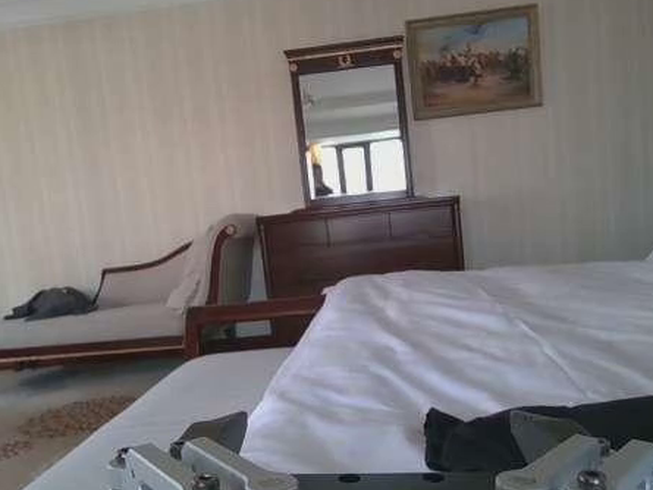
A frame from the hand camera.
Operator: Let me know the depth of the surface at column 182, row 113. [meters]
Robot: Its depth is about 3.90 metres.
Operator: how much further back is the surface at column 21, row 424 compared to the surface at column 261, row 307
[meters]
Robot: Roughly 0.89 metres.
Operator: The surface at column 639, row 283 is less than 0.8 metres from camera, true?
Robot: No
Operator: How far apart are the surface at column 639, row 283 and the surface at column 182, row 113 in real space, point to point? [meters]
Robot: Around 3.26 metres, point to point.
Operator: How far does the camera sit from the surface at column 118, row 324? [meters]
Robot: Estimated at 3.27 metres.
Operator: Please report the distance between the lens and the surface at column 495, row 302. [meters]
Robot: 1.11 metres.
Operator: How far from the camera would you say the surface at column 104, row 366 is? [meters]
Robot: 3.76 metres.
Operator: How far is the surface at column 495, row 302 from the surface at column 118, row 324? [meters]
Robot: It's about 2.65 metres.
